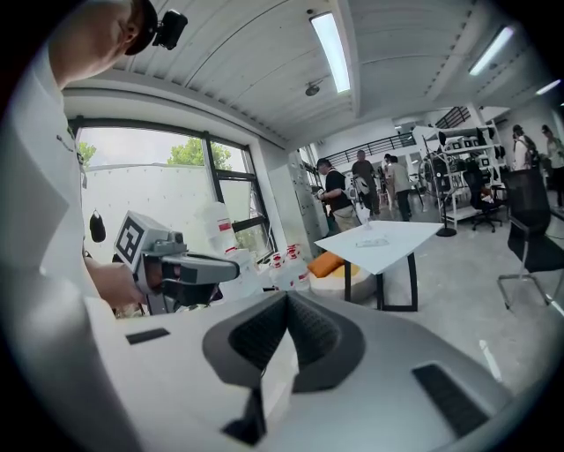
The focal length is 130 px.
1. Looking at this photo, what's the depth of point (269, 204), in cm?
246.5 cm
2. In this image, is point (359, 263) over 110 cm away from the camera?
no
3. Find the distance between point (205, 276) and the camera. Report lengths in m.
0.153 m
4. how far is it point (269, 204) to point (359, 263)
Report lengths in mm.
2077 mm
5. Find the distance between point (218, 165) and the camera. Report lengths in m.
1.864 m
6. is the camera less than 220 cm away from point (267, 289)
yes
